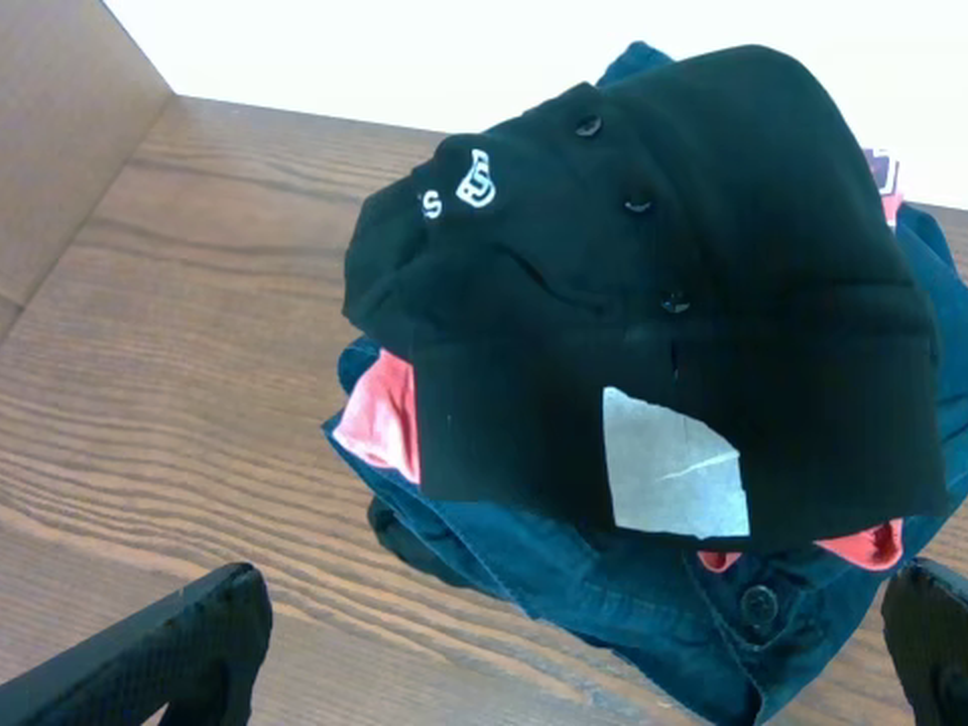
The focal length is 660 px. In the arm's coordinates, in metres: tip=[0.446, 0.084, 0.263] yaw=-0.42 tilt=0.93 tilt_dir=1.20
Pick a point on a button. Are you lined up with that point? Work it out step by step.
Button: at (761, 597)
Where the gripper would land if lowered vertically: (605, 668)
Gap right in the image ≈ 0.062 m
Gap up in the image ≈ 0.022 m
Image right, in the arm's axes = (cos(yaw), sin(yaw)) = (cos(-0.42), sin(-0.42)) = (0.913, -0.408)
Image up, in the arm's axes = (-sin(yaw), cos(yaw)) = (0.408, 0.913)
Move = gap right × image right + gap up × image up = 0.062 × (0.913, -0.408) + 0.022 × (0.408, 0.913) = (0.066, -0.005) m
New position = tip + move = (0.446, 0.084) + (0.066, -0.005) = (0.512, 0.079) m
Length of the move = √(0.066² + (-0.005)²) = 0.066 m
Lined up (within 0.02 m)? 0.066 ≥ 0.02, so no
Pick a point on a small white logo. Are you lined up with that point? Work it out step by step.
Small white logo: at (478, 184)
Where the gripper would land if lowered vertically: (605, 668)
Gap right in the image ≈ -0.044 m
Gap up in the image ≈ 0.162 m
Image right, in the arm's axes = (cos(yaw), sin(yaw)) = (cos(-0.42), sin(-0.42)) = (0.913, -0.408)
Image up, in the arm's axes = (-sin(yaw), cos(yaw)) = (0.408, 0.913)
Move = gap right × image right + gap up × image up = -0.044 × (0.913, -0.408) + 0.162 × (0.408, 0.913) = (0.026, 0.166) m
New position = tip + move = (0.446, 0.084) + (0.026, 0.166) = (0.472, 0.250) m
Length of the move = √(0.026² + 0.166²) = 0.168 m
Lined up (within 0.02 m)? 0.168 ≥ 0.02, so no
